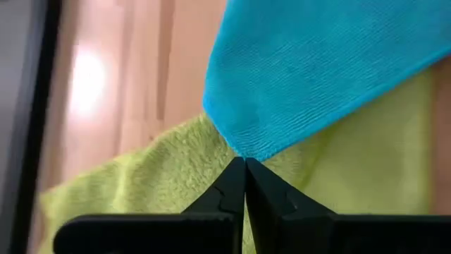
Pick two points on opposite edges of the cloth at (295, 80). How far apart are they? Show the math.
True size ≈ 12.1 cm
Edges: (206, 80), (404, 80)
Size in pixels = 404 - 206 = 198 px
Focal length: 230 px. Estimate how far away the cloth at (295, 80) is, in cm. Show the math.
Distance = focal length * true size / size in pixels = 230 * 12.1 / 198 = 14.1 cm
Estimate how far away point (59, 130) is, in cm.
21.8
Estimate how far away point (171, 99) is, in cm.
18.6
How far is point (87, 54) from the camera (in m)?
0.219
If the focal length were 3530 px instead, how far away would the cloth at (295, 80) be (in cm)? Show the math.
Distance = focal length * true size / size in pixels = 3530 * 12.1 / 198 = 215.7 cm
